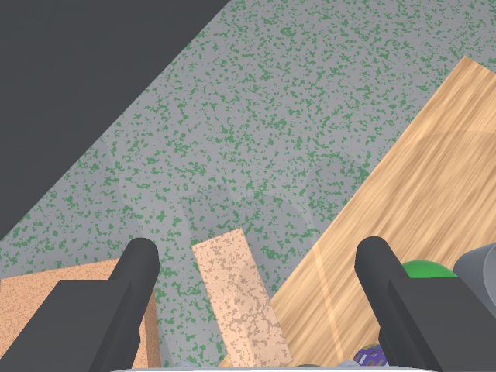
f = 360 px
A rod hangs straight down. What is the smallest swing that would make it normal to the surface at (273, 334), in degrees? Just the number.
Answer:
0
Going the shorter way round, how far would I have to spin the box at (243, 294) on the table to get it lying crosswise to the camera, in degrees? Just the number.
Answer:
69
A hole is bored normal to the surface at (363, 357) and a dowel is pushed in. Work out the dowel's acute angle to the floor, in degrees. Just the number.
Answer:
0
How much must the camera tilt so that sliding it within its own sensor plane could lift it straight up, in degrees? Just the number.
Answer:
69
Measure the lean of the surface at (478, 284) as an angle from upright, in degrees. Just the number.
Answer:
0
